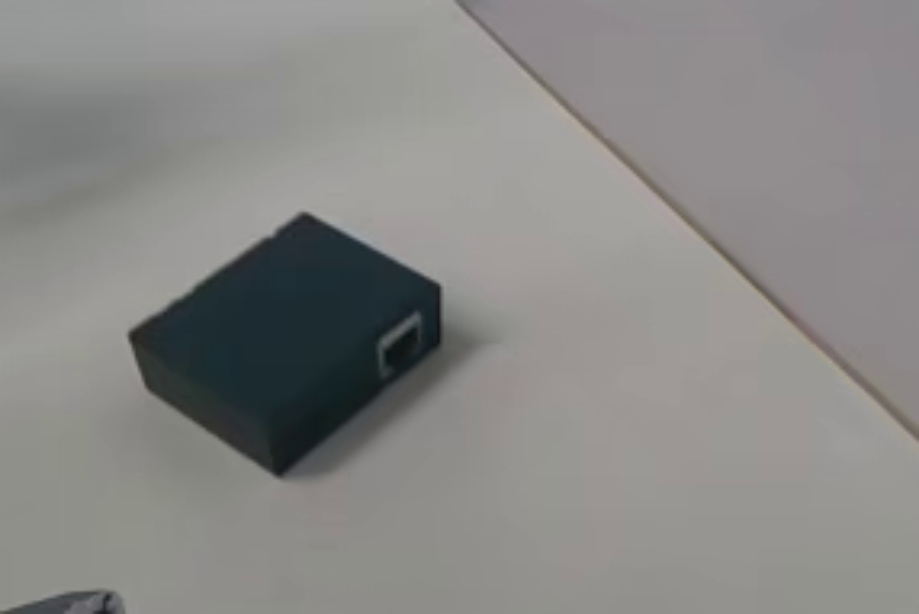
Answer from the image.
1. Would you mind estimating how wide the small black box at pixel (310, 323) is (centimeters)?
Around 6 cm, I'd say.
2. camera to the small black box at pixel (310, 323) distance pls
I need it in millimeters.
The camera is 272 mm from the small black box at pixel (310, 323).
